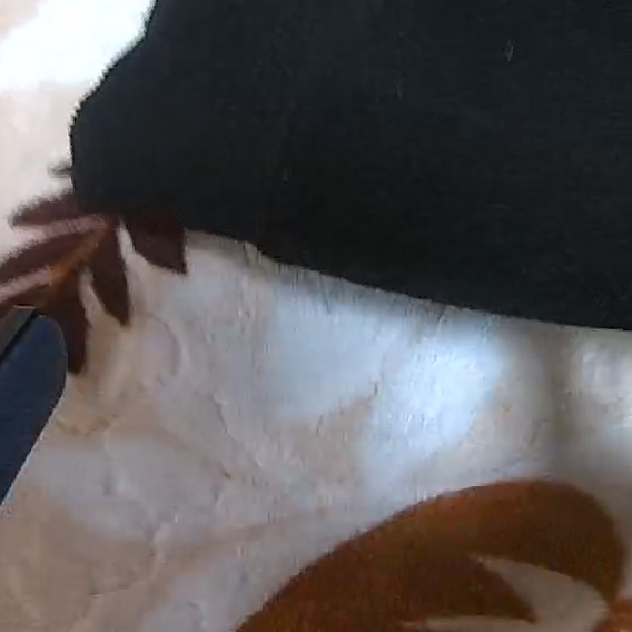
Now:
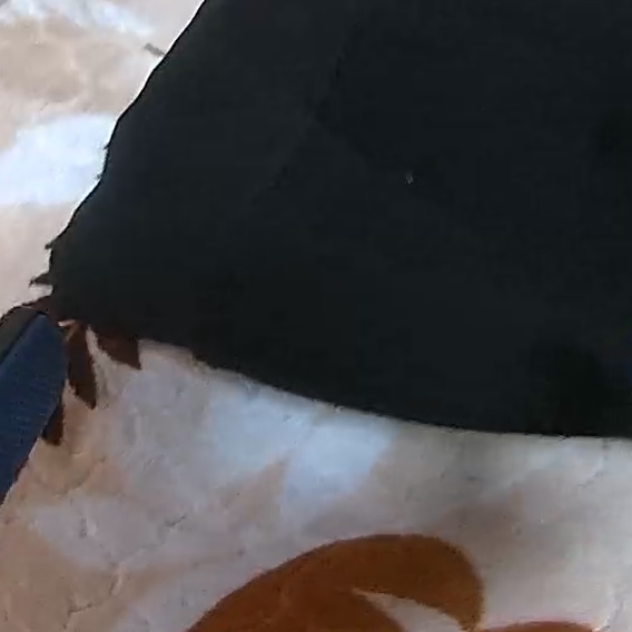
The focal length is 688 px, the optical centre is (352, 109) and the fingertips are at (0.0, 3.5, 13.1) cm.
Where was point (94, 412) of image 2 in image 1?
[126, 331]
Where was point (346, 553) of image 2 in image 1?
[454, 510]
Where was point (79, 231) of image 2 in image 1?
[109, 112]
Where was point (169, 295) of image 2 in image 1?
[222, 187]
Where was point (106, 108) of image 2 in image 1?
out of view
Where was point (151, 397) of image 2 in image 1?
[201, 311]
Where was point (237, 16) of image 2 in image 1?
out of view
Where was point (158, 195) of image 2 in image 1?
[208, 60]
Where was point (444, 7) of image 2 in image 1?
out of view
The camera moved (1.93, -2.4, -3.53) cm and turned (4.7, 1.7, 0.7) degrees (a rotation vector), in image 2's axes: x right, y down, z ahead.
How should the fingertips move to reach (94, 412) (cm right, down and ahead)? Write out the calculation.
Same point in image 1: (126, 331)
Lens distortion: too large to triangulate
Depth by eye ≈ 17.1 cm
Right of the camera ≈ -7.3 cm
Down from the camera ≈ 8.5 cm
Offset = (right, down, depth) - fingertips = (-7.3, 8.5, 17.1) - (0.0, 3.5, 13.1) = (-7.3, 5.0, 4.0) cm
If I closed now, would that point be between the fingertips? no
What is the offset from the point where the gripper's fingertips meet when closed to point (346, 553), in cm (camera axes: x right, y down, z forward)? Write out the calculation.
Same point in image 1: (454, 510)
Lens distortion: too large to triangulate
Depth by eye ≈ 14.5 cm
Right of the camera ≈ -0.1 cm
Down from the camera ≈ 11.0 cm
Offset = (right, down, depth) - fingertips = (-0.1, 11.0, 14.5) - (0.0, 3.5, 13.1) = (-0.1, 7.5, 1.4) cm
If I closed now, would that point be between the fingertips? no
